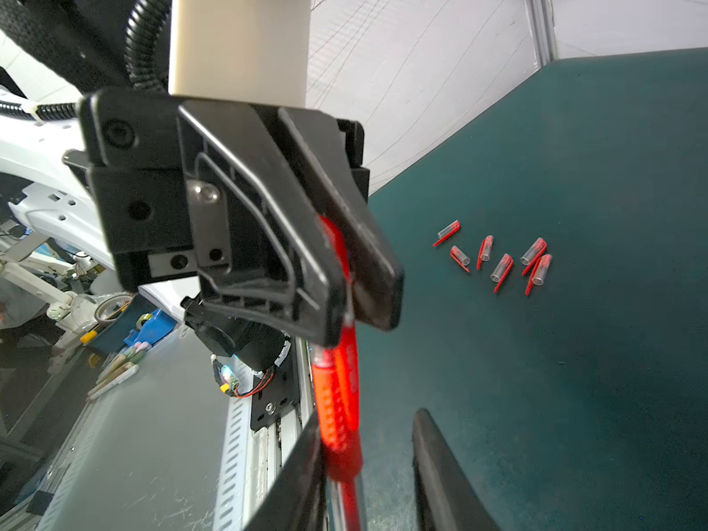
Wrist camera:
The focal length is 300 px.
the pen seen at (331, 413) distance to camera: 7.8 cm
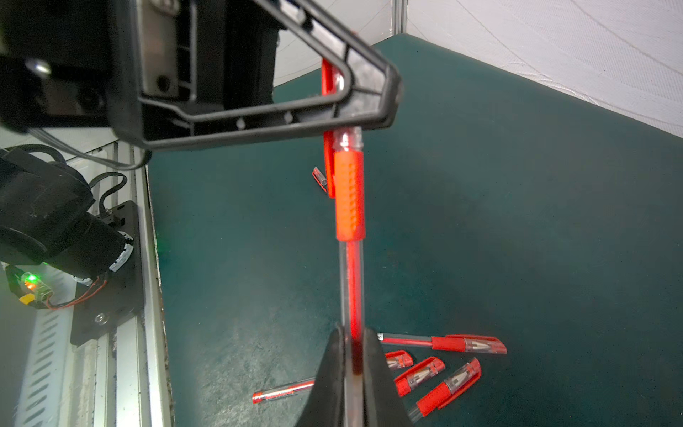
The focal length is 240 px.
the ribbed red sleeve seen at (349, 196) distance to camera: 8.0 cm
